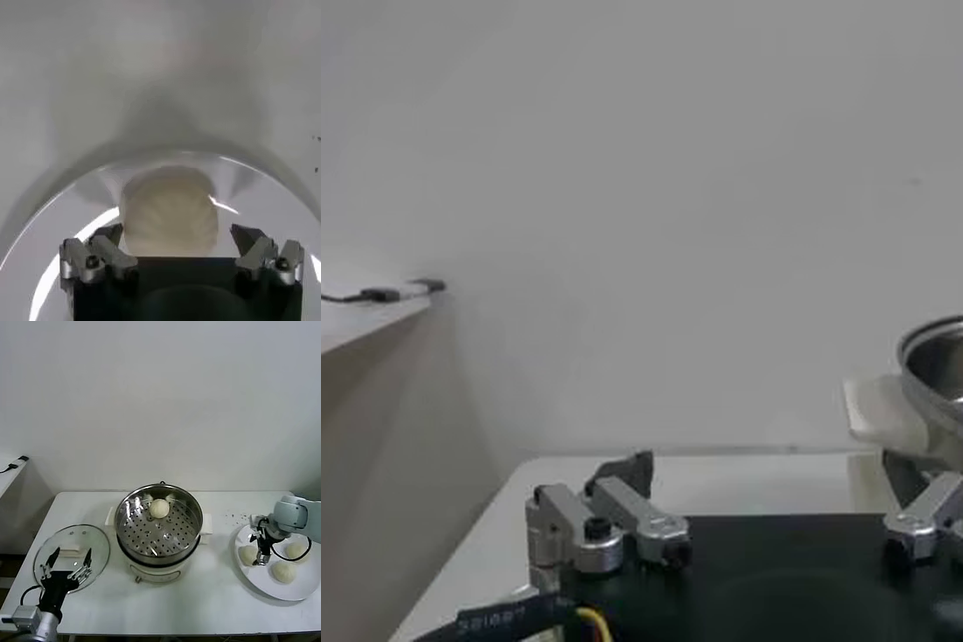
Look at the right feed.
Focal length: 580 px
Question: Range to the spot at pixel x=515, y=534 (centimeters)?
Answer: The camera is separated from the spot at pixel x=515, y=534 by 59.1 centimeters.

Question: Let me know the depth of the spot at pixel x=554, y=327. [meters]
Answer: The spot at pixel x=554, y=327 sits 0.709 meters from the camera.

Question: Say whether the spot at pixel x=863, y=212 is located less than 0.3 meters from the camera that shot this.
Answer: Nope.

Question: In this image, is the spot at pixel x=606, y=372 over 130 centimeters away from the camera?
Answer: Nope.

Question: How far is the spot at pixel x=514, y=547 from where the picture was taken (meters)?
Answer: The range from the camera to the spot at pixel x=514, y=547 is 0.572 meters.

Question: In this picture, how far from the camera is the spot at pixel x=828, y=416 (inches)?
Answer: Relative to the camera, the spot at pixel x=828, y=416 sits at a depth of 26.8 inches.

